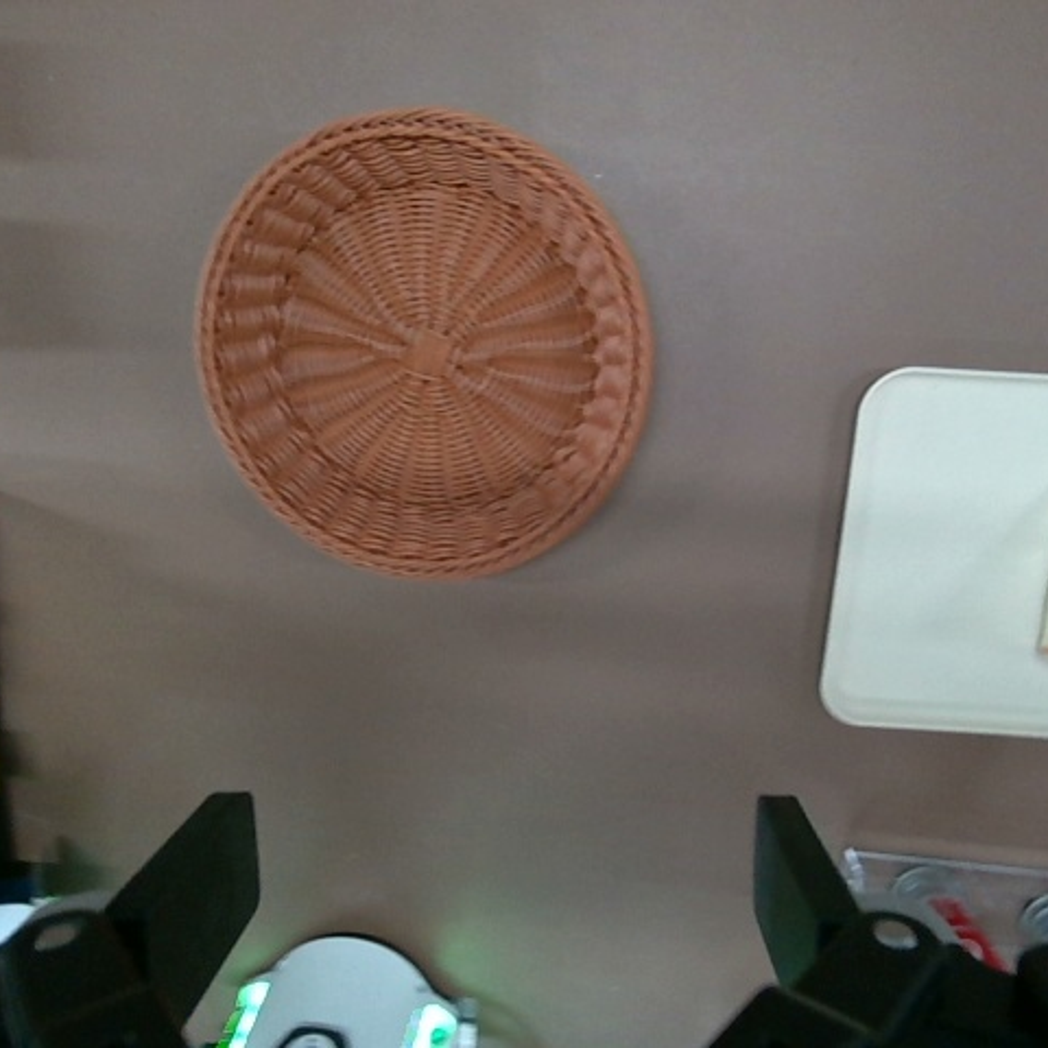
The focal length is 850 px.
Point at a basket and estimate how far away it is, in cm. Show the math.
Location: (426, 339)
Edges: (424, 110), (424, 577)
Size in the image = 577 − 110 = 467 px
Actual size ≈ 28.9 cm
Distance from the camera = focal length × actual size / size in the image = 850 × 28.9 / 467 = 52.6 cm
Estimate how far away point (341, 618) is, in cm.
64.9
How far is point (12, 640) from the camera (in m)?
0.671
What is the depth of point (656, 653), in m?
0.641
